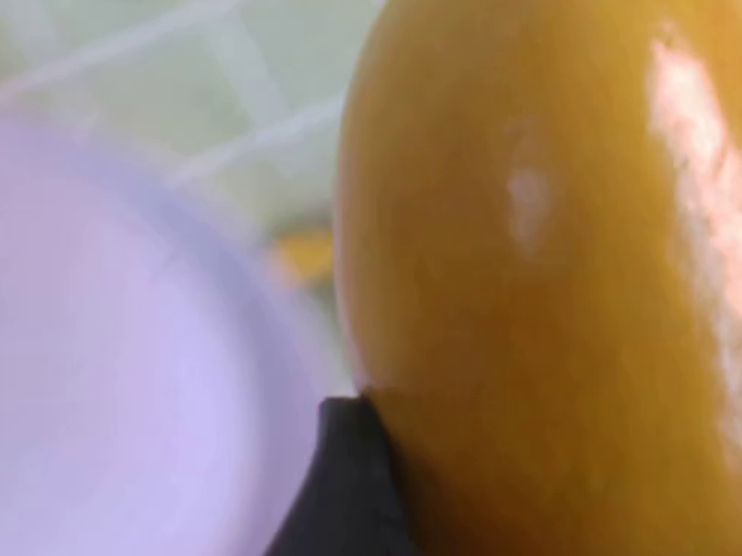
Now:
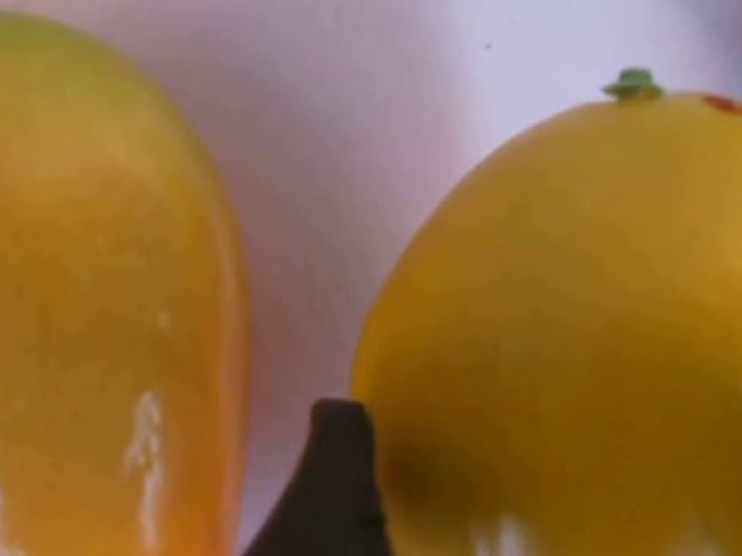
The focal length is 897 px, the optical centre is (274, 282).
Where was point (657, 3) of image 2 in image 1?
[99, 223]
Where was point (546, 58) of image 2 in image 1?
[39, 274]
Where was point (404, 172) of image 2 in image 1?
out of view
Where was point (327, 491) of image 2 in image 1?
on the gripper
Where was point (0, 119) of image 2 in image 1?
out of view
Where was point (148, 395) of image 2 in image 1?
out of view
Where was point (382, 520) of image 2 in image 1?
on the gripper
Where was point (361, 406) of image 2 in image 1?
on the gripper
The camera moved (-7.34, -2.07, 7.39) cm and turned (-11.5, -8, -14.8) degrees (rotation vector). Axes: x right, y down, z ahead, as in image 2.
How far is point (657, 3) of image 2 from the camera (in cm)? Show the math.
Match in image 1: (99, 223)
Lens distortion: small
Corrected for the turn = (99, 223) rotated by (11.5, 8, 14.8) degrees = (266, 13)
Disparity in x = 266 − 657 = -391 px
Pixels from centre = 266 − 274 = -8 px
Depth = (focal length × move right − pixels from centre × move ahead) ÷ disparity = (897 × (-7.34) − (-8) × 7.39) ÷ (-391) = (-6583.98 − (-59.12)) ÷ (-391) = -6524.86 ÷ (-391) = 16.7 cm
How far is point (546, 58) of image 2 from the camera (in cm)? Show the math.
Match in image 1: (39, 274)
Lens distortion: small
Corrected for the turn = (39, 274) rotated by (11.5, 8, 14.8) degrees = (196, 51)
Disparity in x = 196 − 546 = -350 px
Pixels from centre = 196 − 274 = -78 px
Depth = (focal length × move right − pixels from centre × move ahead) ÷ disparity = (897 × (-7.34) − (-78) × 7.39) ÷ (-350) = (-6583.98 − (-576.42)) ÷ (-350) = -6007.56 ÷ (-350) = 17.2 cm
